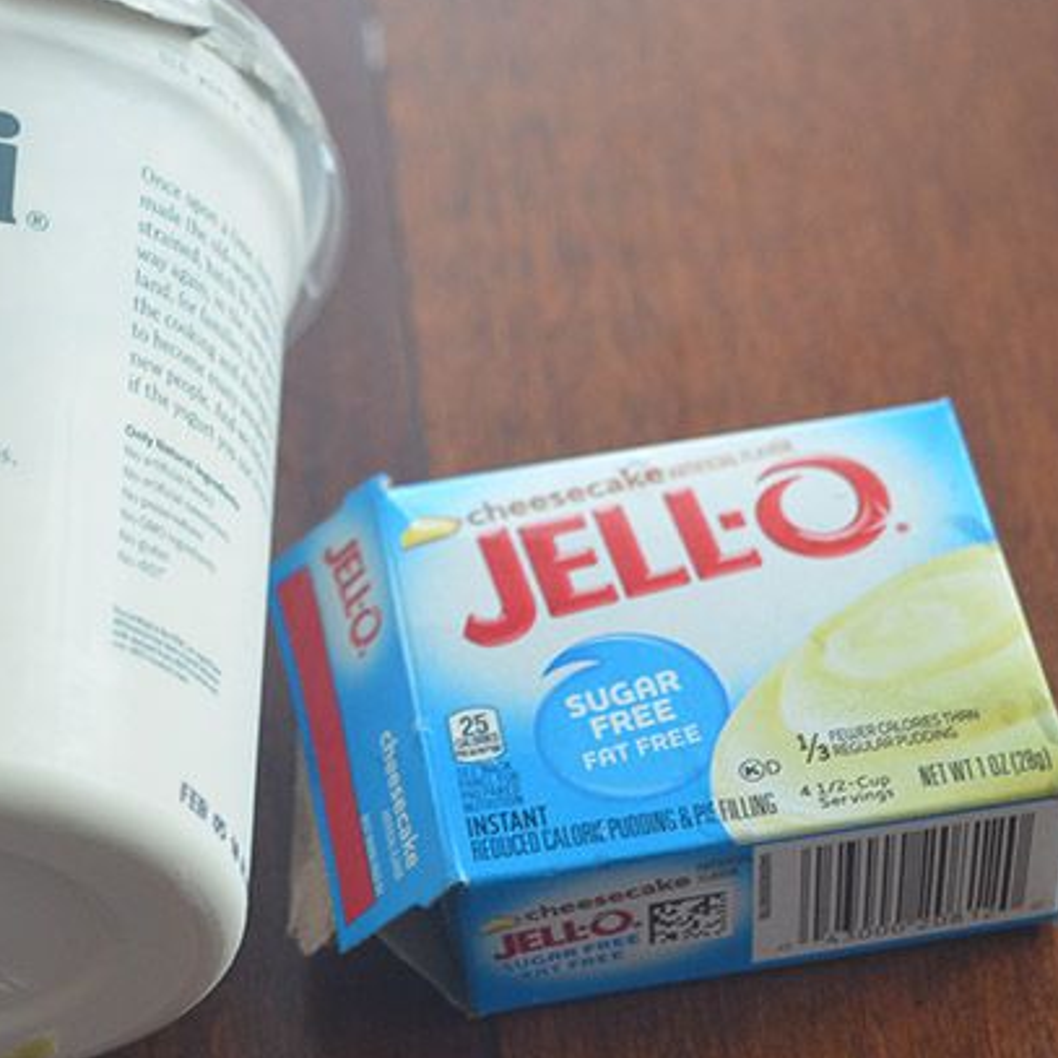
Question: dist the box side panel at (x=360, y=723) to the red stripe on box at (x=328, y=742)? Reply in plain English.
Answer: The real-world distance between the box side panel at (x=360, y=723) and the red stripe on box at (x=328, y=742) is approximately 8 millimetres.

